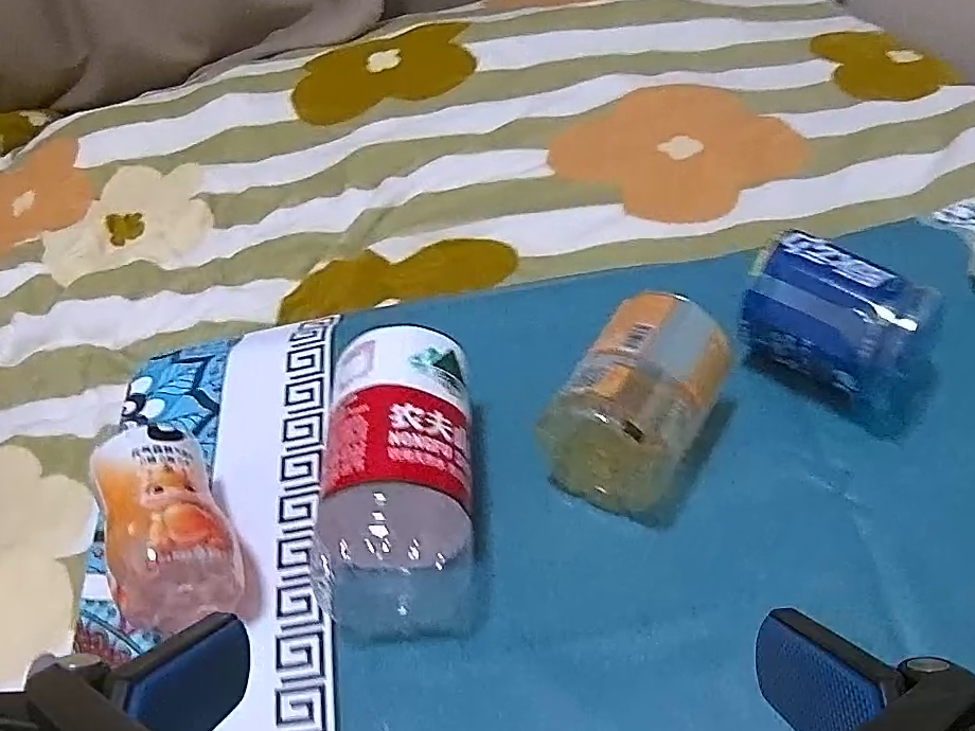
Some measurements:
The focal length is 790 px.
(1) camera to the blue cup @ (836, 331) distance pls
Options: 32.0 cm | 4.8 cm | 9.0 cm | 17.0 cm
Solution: 32.0 cm
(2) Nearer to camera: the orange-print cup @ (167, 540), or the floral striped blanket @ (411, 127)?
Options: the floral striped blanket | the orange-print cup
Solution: the orange-print cup
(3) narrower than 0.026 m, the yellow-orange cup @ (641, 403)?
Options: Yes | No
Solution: No
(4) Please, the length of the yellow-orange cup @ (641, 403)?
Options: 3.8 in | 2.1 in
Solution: 3.8 in
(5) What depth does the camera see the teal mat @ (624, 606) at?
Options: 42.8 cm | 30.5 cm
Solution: 30.5 cm
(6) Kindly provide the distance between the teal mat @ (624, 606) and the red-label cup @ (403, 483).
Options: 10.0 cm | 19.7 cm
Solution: 10.0 cm
